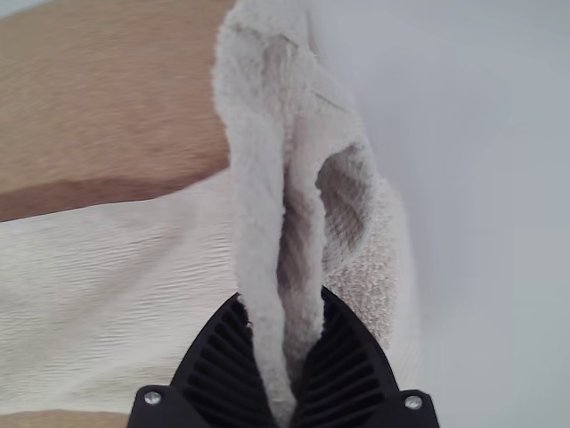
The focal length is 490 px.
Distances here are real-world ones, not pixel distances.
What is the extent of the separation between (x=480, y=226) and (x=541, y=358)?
0.075 metres

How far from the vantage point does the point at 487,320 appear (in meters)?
0.204

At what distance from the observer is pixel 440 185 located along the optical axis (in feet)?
0.684

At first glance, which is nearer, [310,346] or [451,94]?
[310,346]

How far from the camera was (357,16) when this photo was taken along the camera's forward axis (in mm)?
212

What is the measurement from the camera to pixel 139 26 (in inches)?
8.31

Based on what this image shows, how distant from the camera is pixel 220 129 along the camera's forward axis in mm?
209

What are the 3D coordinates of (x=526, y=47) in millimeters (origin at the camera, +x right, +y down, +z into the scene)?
(123, -93, 212)

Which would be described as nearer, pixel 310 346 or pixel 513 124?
pixel 310 346

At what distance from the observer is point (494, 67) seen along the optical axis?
21.1cm

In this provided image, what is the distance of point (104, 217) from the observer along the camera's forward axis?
20.3cm

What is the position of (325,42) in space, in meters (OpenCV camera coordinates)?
(0.016, -0.084, 0.212)

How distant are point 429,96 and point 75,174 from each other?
6.63 inches

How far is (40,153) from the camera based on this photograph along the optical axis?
21.0 cm

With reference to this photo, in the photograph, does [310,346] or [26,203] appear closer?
[310,346]

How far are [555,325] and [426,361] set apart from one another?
0.231 feet

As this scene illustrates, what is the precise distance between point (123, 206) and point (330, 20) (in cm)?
12.8

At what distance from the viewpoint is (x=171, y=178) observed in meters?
0.209

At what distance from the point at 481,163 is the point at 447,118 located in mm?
26

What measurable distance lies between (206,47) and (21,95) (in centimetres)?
10.3

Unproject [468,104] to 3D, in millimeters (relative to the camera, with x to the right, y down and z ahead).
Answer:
(83, -56, 210)
